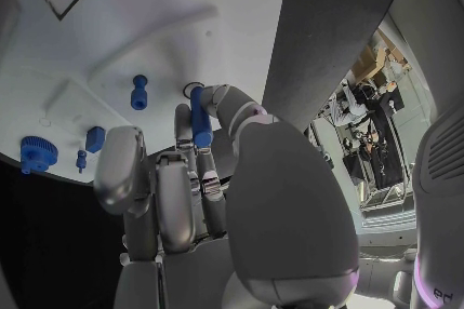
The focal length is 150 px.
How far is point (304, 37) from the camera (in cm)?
12.7
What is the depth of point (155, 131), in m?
0.172
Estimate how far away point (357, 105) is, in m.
1.768
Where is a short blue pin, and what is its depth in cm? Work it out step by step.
Location: (141, 92)
Edges: (139, 75), (139, 110)
Size in the image = 110 - 75 = 35 px
Actual size ≈ 2.3 cm
Distance = focal length · actual size / size in the image = 150 · 2.3 / 35 = 9.9 cm
